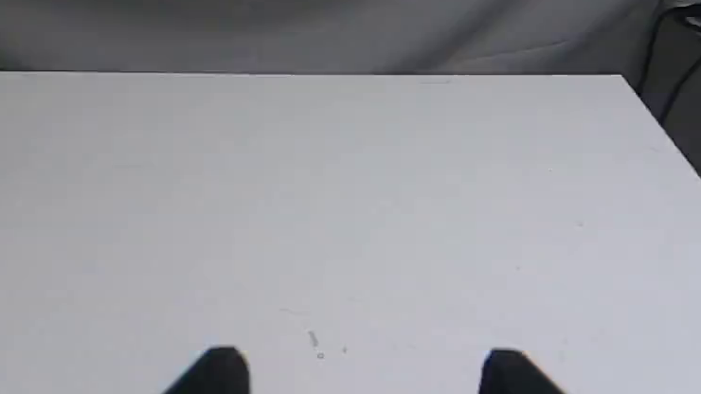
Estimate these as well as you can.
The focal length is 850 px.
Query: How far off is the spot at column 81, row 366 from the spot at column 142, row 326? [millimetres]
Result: From the spot at column 142, row 326 to the spot at column 81, row 366 it is 36 millimetres.
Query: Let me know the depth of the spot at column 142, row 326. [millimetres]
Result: The camera is separated from the spot at column 142, row 326 by 396 millimetres.
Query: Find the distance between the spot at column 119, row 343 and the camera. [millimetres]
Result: The spot at column 119, row 343 appears at a camera distance of 384 millimetres.
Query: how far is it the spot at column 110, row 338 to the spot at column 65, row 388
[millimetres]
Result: The segment joining the spot at column 110, row 338 and the spot at column 65, row 388 has a length of 35 millimetres.
